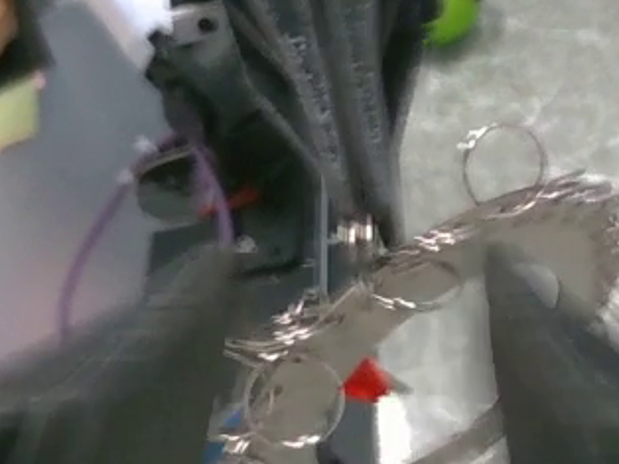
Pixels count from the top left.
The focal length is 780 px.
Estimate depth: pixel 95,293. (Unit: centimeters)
57.5 cm
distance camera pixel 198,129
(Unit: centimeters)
50.3 cm
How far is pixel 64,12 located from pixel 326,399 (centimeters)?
69.7 cm
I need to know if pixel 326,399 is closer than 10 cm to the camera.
no
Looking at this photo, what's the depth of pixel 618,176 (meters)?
0.499 m
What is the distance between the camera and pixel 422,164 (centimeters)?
55.4 cm
